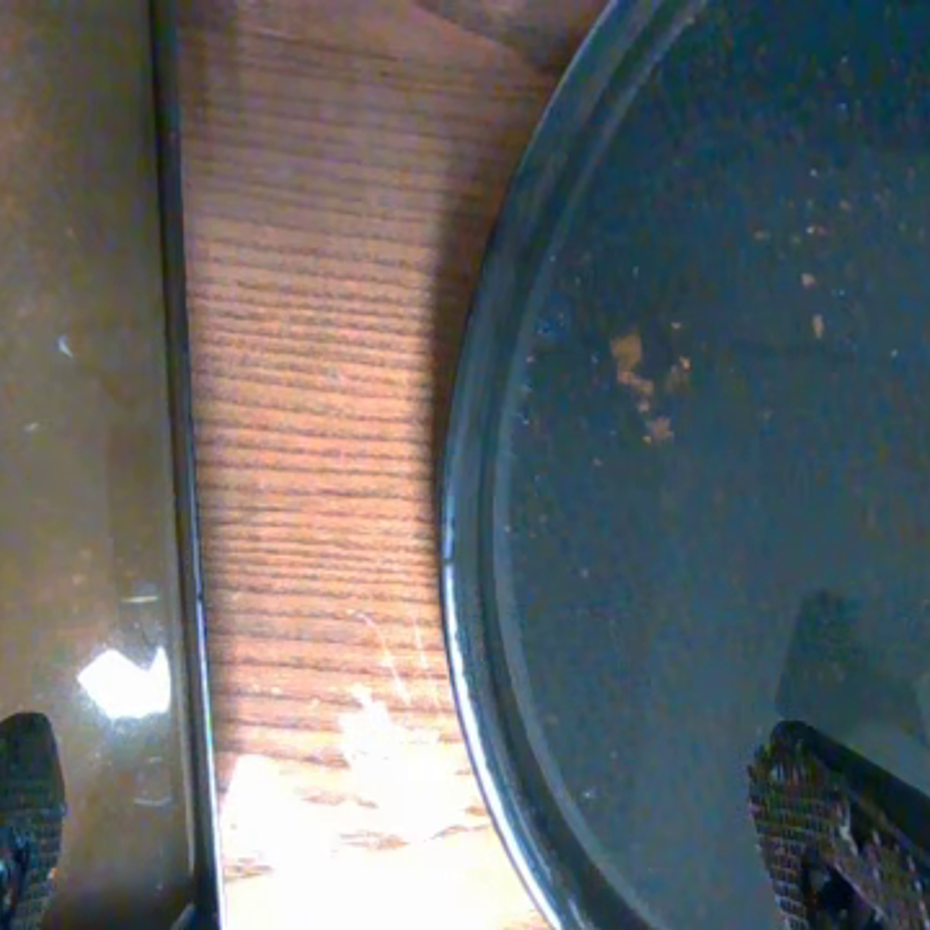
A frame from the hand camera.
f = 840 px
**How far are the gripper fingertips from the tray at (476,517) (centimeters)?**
Distance from the claw tips to the tray at (476,517) is estimated at 8.7 cm.

